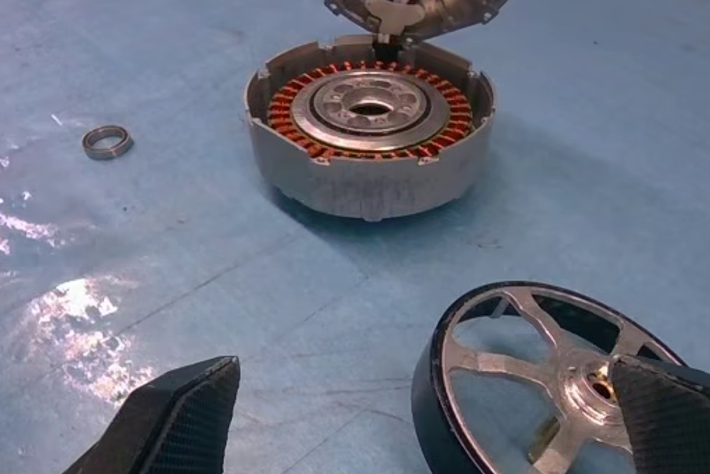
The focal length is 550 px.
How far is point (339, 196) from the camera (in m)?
0.194
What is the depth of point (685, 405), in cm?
8.0
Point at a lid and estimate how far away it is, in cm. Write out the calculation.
Pixel: (418, 9)
Opposite edges: (329, 9), (498, 9)
Size in the image = 498 - 329 = 169 px
True size ≈ 6.9 cm
Depth = focal length · true size / size in the image = 550 · 6.9 / 169 = 22.5 cm
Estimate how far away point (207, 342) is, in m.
0.176
